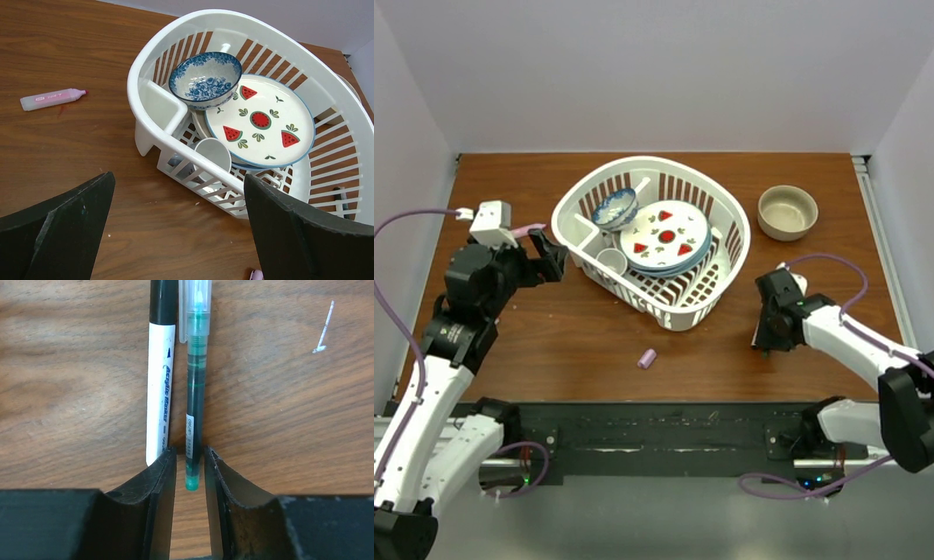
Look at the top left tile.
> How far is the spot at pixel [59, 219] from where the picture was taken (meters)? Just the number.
0.084
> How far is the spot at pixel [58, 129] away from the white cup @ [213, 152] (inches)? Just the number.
10.1
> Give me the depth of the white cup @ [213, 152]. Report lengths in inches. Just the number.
13.7
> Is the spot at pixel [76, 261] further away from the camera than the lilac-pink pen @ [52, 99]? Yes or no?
No
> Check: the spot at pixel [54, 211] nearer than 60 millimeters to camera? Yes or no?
No
